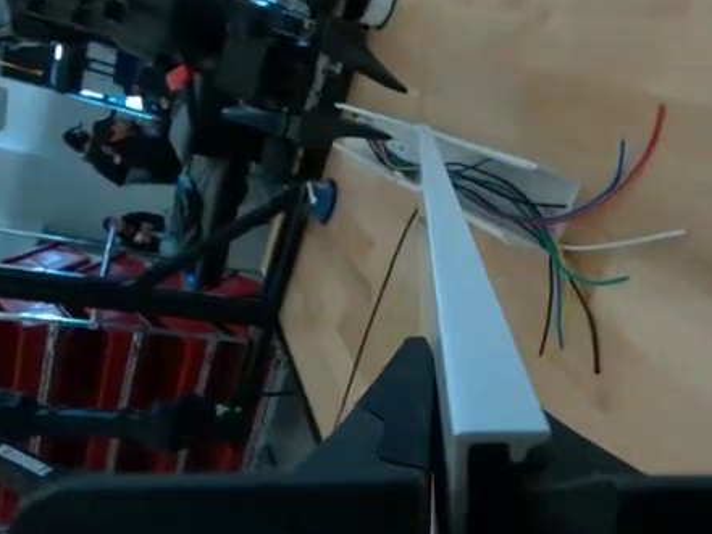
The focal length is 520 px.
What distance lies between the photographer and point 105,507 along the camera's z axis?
38mm

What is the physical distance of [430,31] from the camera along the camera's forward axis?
2.008 feet

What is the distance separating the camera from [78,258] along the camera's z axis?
101.96 inches

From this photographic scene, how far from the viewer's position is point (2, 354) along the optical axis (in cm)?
211.5

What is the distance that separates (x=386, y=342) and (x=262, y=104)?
25.7cm

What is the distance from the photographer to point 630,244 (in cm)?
30.8

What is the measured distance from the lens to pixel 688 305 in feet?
0.88

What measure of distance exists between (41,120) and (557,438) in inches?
193.63

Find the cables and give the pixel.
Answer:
(554,249)

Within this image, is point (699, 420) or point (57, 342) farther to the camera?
point (57, 342)

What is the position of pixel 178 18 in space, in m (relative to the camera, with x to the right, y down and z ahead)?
(-0.132, -0.186, 0.397)

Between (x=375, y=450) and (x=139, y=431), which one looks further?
(x=139, y=431)

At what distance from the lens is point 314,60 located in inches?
17.38

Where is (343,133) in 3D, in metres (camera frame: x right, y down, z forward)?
(-0.011, -0.118, 0.462)

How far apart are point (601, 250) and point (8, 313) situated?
225.3 cm

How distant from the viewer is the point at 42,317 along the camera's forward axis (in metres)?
2.07

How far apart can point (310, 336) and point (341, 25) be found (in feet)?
1.38

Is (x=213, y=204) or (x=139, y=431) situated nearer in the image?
(x=139, y=431)
